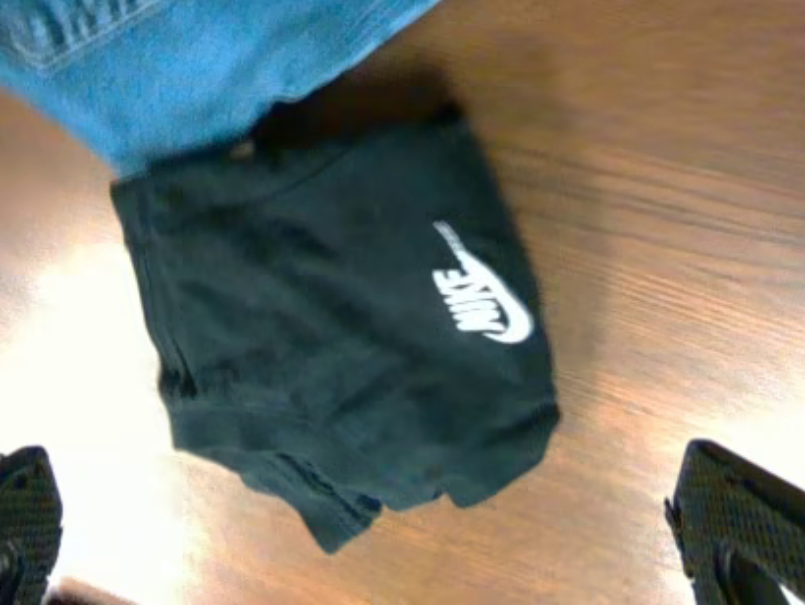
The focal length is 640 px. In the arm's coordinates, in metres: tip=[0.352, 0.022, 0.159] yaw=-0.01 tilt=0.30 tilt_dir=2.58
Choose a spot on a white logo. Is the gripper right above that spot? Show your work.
White logo: pixel (485, 309)
Spot straight below the gripper: (469, 244)
Error right in the picture: about 0.007 m
Error up in the picture: about -0.023 m
Picture right, in the arm's axes = (cos(yaw), sin(yaw)) = (cos(-0.01), sin(-0.01)) = (1.000, -0.010)
Picture up, in the arm's axes = (-sin(yaw), cos(yaw)) = (0.010, 1.000)
Move = error right * picture right + error up * picture up = 0.007 * (1.000, -0.010) + (-0.023) * (0.010, 1.000) = (0.007, -0.023) m
Target = tip + move = (0.352, 0.022) + (0.007, -0.023) = (0.359, -0.001) m
Distance to move = sqrt(0.007^2 + (-0.023)^2) = 0.024 m
Lined up (within 0.02 m)? 0.024 >= 0.02, so no
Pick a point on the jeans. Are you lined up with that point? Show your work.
Jeans: pixel (163, 14)
Spot straight below the gripper: (469, 244)
Error right in the picture: about -0.100 m
Error up in the picture: about 0.072 m
Picture right, in the arm's axes = (cos(yaw), sin(yaw)) = (cos(-0.01), sin(-0.01)) = (1.000, -0.010)
Picture up, in the arm's axes = (-sin(yaw), cos(yaw)) = (0.010, 1.000)
Move = error right * picture right + error up * picture up = -0.100 * (1.000, -0.010) + 0.072 * (0.010, 1.000) = (-0.099, 0.073) m
Target = tip + move = (0.352, 0.022) + (-0.099, 0.073) = (0.253, 0.095) m
Distance to move = sqrt((-0.099)^2 + 0.073^2) = 0.123 m
Lined up (within 0.02 m)? 0.123 >= 0.02, so no
